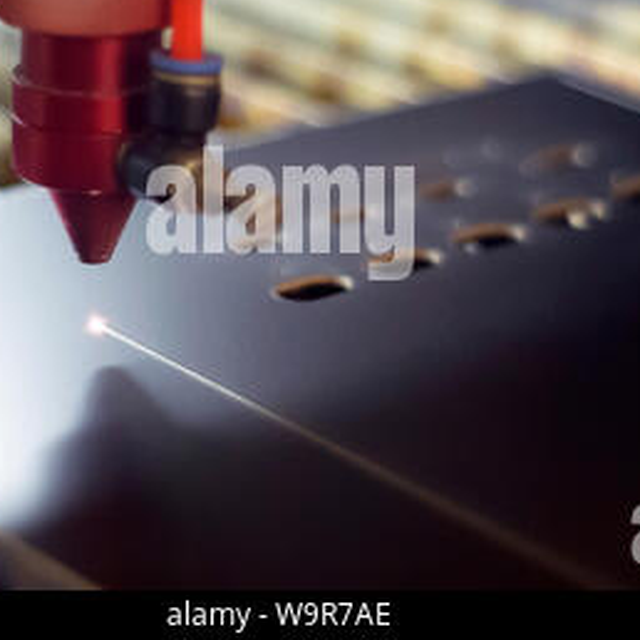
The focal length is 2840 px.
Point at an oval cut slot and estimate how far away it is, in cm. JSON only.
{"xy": [313, 288], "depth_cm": 70.1}
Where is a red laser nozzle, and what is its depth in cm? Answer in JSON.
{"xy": [93, 222], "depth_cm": 63.3}
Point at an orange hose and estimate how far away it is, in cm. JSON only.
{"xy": [187, 26], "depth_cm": 61.0}
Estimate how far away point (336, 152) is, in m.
0.775
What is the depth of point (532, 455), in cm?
60.8
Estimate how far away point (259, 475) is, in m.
0.602
